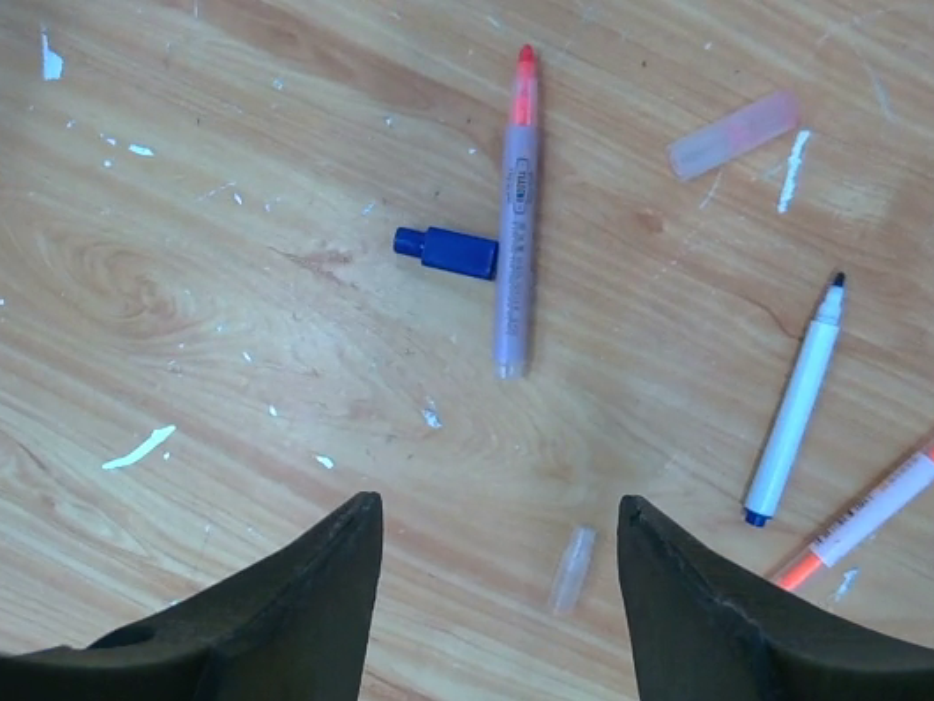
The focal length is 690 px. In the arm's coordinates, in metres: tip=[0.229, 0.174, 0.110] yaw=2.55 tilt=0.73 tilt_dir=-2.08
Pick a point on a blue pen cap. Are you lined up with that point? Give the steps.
Blue pen cap: at (448, 250)
Going straight down, the gripper lands at: (506, 437)
Error right in the picture: about -0.018 m
Error up in the picture: about 0.064 m
Picture right, in the arm's axes = (cos(yaw), sin(yaw)) = (cos(2.55), sin(2.55)) = (-0.830, 0.558)
Picture up, in the arm's axes = (-sin(yaw), cos(yaw)) = (-0.558, -0.830)
Move = error right * picture right + error up * picture up = -0.018 * (-0.830, 0.558) + 0.064 * (-0.558, -0.830) = (-0.021, -0.063) m
Goal = tip + move = (0.229, 0.174) + (-0.021, -0.063) = (0.208, 0.111) m
Distance to move = sqrt((-0.021)^2 + (-0.063)^2) = 0.066 m
Lined up (within 0.02 m)? 0.066 >= 0.02, so no
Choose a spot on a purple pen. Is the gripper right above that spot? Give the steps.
Purple pen: at (522, 132)
Going straight down, the gripper lands at: (506, 437)
Error right in the picture: about 0.005 m
Error up in the picture: about 0.100 m
Picture right, in the arm's axes = (cos(yaw), sin(yaw)) = (cos(2.55), sin(2.55)) = (-0.830, 0.558)
Picture up, in the arm's axes = (-sin(yaw), cos(yaw)) = (-0.558, -0.830)
Move = error right * picture right + error up * picture up = 0.005 * (-0.830, 0.558) + 0.100 * (-0.558, -0.830) = (-0.060, -0.080) m
Goal = tip + move = (0.229, 0.174) + (-0.060, -0.080) = (0.169, 0.094) m
Distance to move = sqrt((-0.060)^2 + (-0.080)^2) = 0.100 m
Lined up (within 0.02 m)? 0.100 >= 0.02, so no
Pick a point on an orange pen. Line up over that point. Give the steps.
Orange pen: at (871, 511)
Going straight down, the gripper lands at: (506, 437)
Error right in the picture: about 0.123 m
Error up in the picture: about -0.021 m
Picture right, in the arm's axes = (cos(yaw), sin(yaw)) = (cos(2.55), sin(2.55)) = (-0.830, 0.558)
Picture up, in the arm's axes = (-sin(yaw), cos(yaw)) = (-0.558, -0.830)
Move = error right * picture right + error up * picture up = 0.123 * (-0.830, 0.558) + (-0.021) * (-0.558, -0.830) = (-0.090, 0.086) m
Goal = tip + move = (0.229, 0.174) + (-0.090, 0.086) = (0.139, 0.260) m
Distance to move = sqrt((-0.090)^2 + 0.086^2) = 0.124 m
Already lined up (within 0.02 m)? 0.124 >= 0.02, so no
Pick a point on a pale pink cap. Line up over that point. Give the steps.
Pale pink cap: at (762, 122)
Going straight down, the gripper lands at: (506, 437)
Error right in the picture: about 0.079 m
Error up in the picture: about 0.103 m
Picture right, in the arm's axes = (cos(yaw), sin(yaw)) = (cos(2.55), sin(2.55)) = (-0.830, 0.558)
Picture up, in the arm's axes = (-sin(yaw), cos(yaw)) = (-0.558, -0.830)
Move = error right * picture right + error up * picture up = 0.079 * (-0.830, 0.558) + 0.103 * (-0.558, -0.830) = (-0.123, -0.041) m
Goal = tip + move = (0.229, 0.174) + (-0.123, -0.041) = (0.106, 0.133) m
Distance to move = sqrt((-0.123)^2 + (-0.041)^2) = 0.130 m
Already lined up (within 0.02 m)? 0.130 >= 0.02, so no
